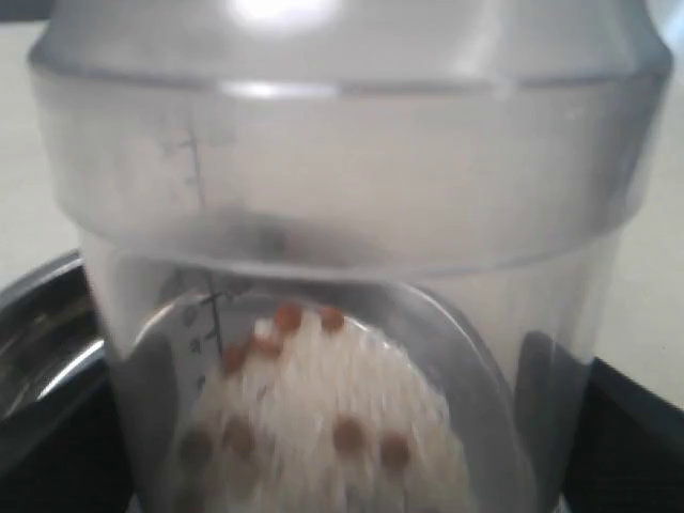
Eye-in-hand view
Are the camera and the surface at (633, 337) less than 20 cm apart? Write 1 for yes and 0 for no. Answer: 0
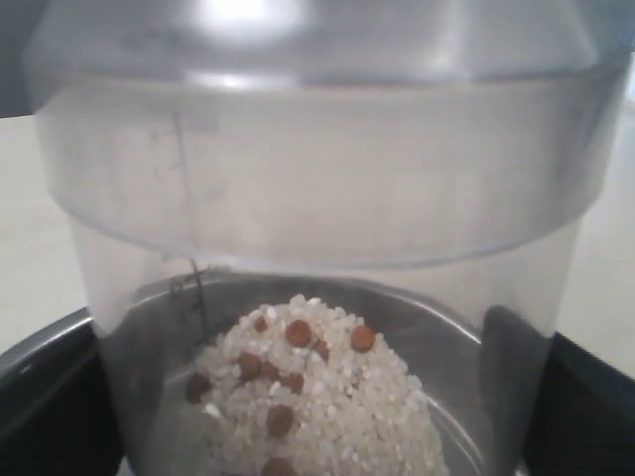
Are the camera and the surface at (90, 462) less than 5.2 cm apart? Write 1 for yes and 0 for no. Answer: 0
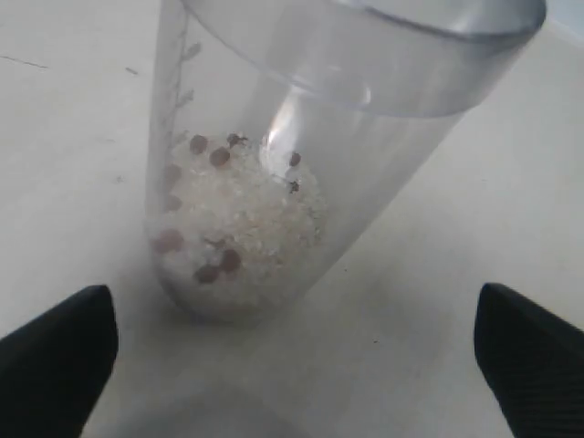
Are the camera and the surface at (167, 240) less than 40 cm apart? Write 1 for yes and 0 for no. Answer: 1
